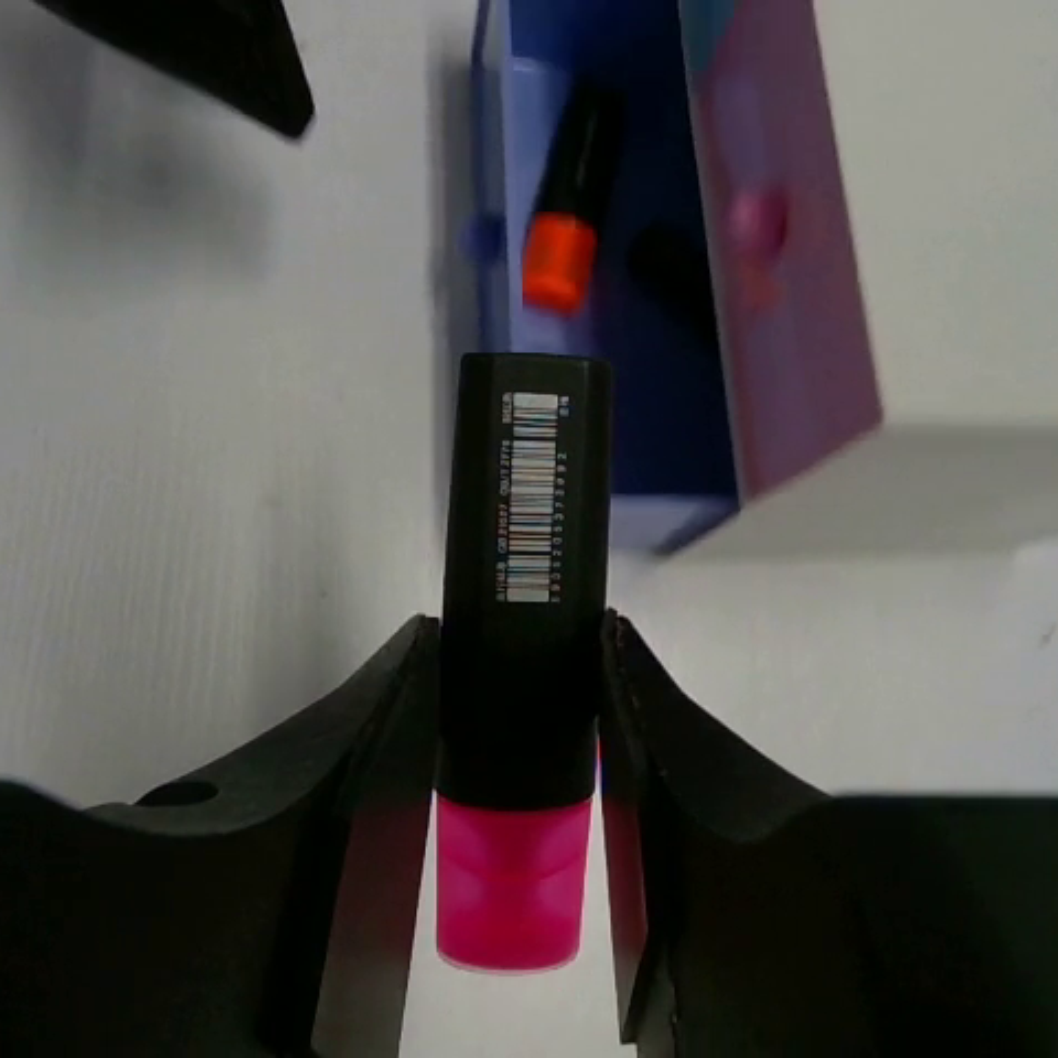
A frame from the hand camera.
**Question:** How wide is the pink cap located at (x=510, y=880), for grasping purposes? Give it in inches.
**Answer:** 0.9in, roughly.

**Question:** I need the actual distance from the pink-capped highlighter located at (x=530, y=479) to the pink cap located at (x=510, y=880), not the on-screen one. Give it in inches.
**Answer:** I get 2.5in.

